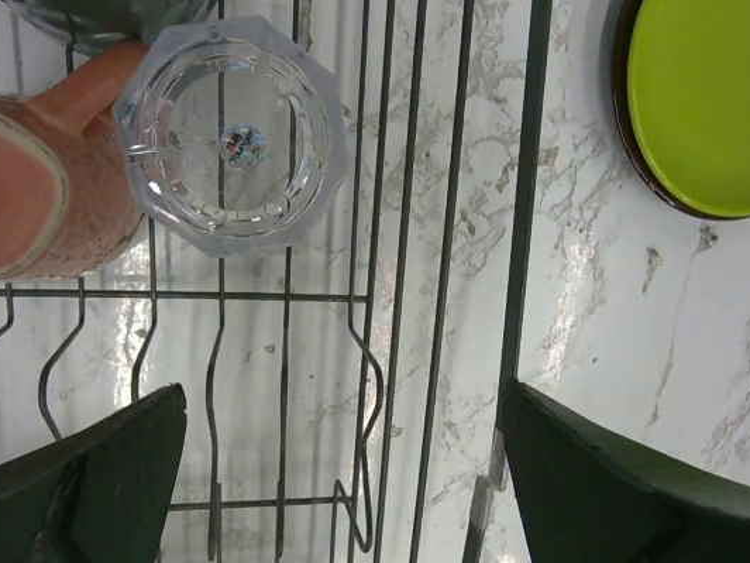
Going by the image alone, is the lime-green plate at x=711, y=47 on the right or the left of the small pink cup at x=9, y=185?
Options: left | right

right

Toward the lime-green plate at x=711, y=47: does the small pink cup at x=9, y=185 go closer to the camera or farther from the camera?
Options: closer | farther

farther

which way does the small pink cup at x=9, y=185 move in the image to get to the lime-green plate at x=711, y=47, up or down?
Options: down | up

up

